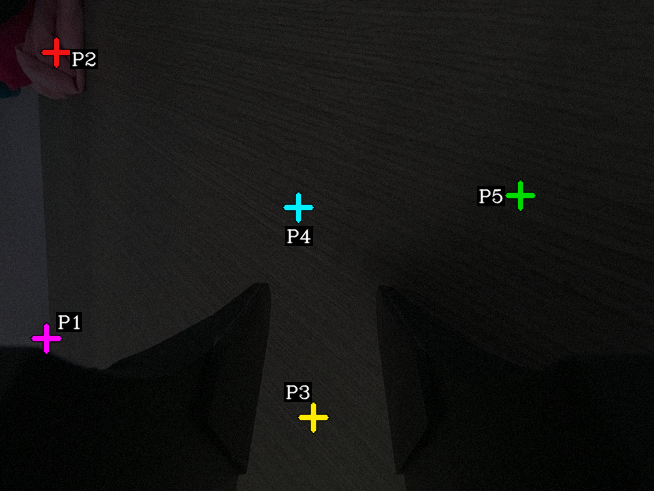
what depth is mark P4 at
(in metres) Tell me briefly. About 0.183 metres.
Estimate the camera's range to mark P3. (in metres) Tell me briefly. It's roughly 0.195 metres from the lens.
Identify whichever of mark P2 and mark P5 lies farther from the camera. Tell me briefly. It would be mark P2.
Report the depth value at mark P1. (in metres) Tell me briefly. 0.761 metres.
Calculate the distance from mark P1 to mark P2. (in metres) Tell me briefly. I get 0.603 metres.
